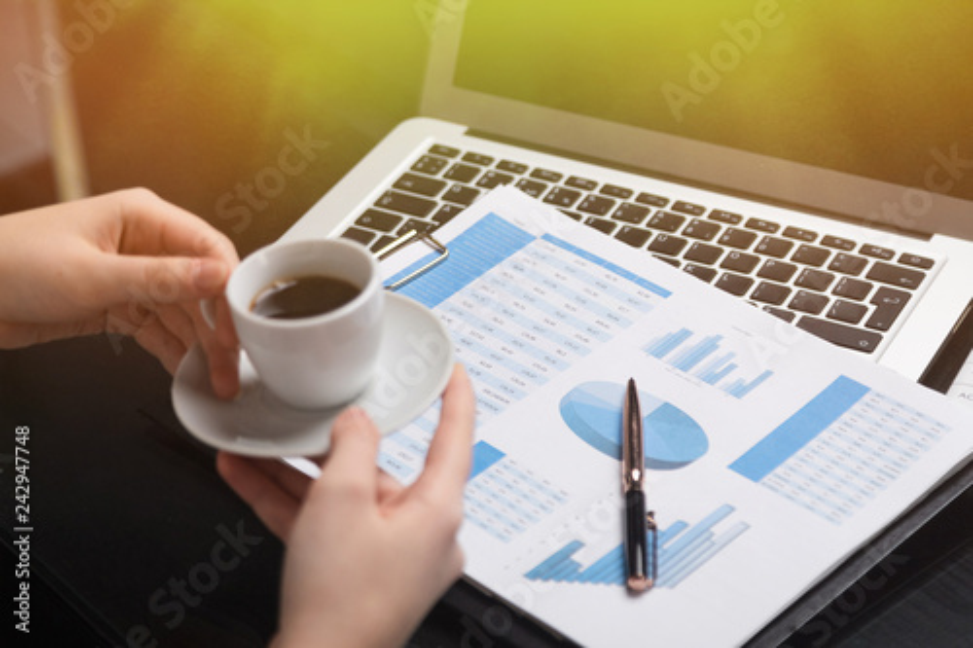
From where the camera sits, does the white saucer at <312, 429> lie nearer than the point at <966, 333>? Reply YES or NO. YES
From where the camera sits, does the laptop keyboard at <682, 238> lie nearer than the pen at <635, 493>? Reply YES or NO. NO
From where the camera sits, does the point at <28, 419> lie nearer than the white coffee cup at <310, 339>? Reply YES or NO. NO
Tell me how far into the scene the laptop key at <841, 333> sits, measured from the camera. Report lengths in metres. 0.855
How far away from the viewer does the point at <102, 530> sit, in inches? 31.6
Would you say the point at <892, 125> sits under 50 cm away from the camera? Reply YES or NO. NO
